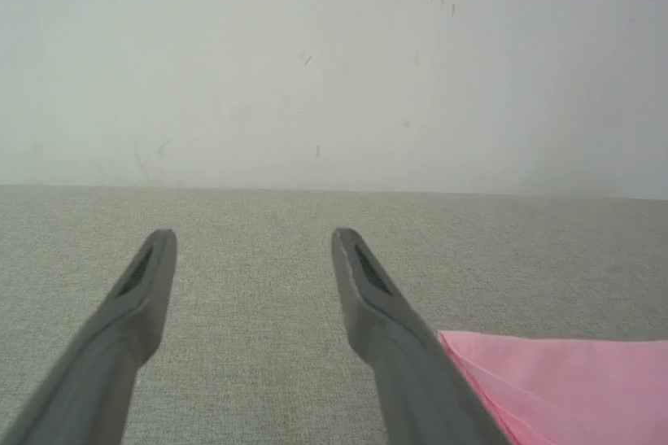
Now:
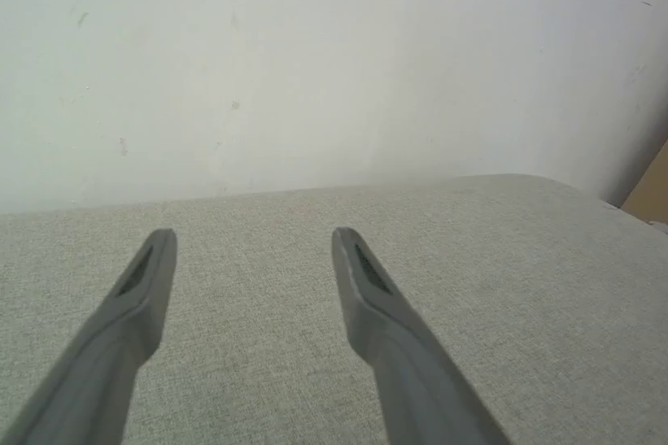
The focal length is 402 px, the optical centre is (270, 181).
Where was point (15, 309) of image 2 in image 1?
[284, 234]
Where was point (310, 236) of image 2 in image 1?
[472, 222]
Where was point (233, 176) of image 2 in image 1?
[398, 181]
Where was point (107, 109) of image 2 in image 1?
[313, 122]
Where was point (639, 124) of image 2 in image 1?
out of view
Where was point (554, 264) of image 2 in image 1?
out of view
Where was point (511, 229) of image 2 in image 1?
[657, 241]
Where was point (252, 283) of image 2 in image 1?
[431, 242]
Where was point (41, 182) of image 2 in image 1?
[260, 172]
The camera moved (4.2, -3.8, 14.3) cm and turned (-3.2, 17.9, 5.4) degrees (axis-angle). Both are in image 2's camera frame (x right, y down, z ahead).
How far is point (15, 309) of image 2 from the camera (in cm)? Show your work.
Same point in image 1: (284, 234)
Lens distortion: small
With the camera's turn undone = (284, 234) rotated by (3.2, -17.9, -5.4) degrees = (160, 217)
Shift in x = 160 - 15 = 145 px
Pixels from centre = 160 - 270 = -110 px
Depth = (focal length * move right - pixels from centre * move ahead) / shift = (402 * 4.2 - (-110) * 14.3) / 145 = (1688.4 - (-1573)) / 145 = 3261.4 / 145 = 22.5 cm
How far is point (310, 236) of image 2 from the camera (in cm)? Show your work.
Same point in image 1: (472, 222)
Lens distortion: small
With the camera's turn undone = (472, 222) rotated by (3.2, -17.9, -5.4) degrees = (333, 185)
Shift in y = 185 - 236 = -51 px
Pixels from centre = 185 - 181 = 4 px
Depth = (focal length * move down - pixels from centre * move ahead) / shift = (402 * (-3.8) - 4 * 14.3) / (-51) = (-1527.6 - 57.2) / (-51) = -1584.8 / (-51) = 31.1 cm
